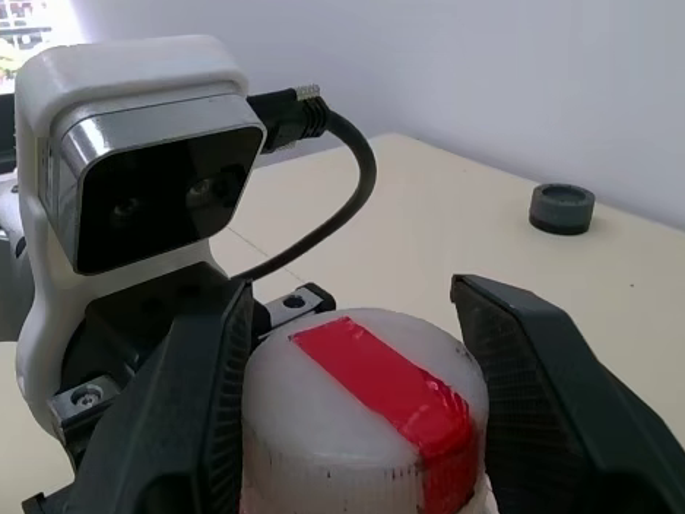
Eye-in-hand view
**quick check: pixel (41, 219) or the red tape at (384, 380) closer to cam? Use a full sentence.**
The nearer to the camera, of pixel (41, 219) and the red tape at (384, 380), is the red tape at (384, 380).

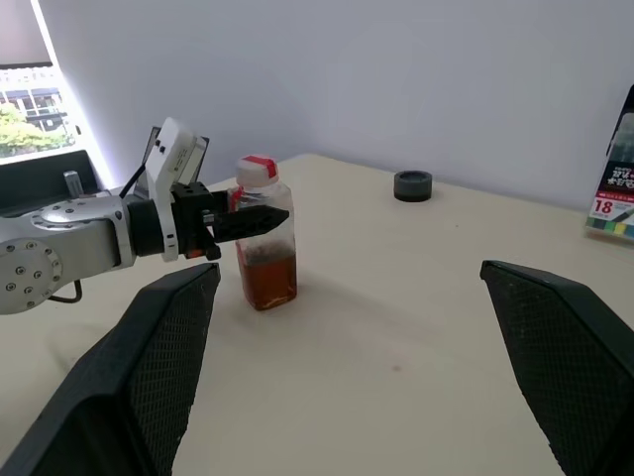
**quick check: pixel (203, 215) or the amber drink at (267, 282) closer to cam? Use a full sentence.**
The nearer to the camera, of pixel (203, 215) and the amber drink at (267, 282), is pixel (203, 215).

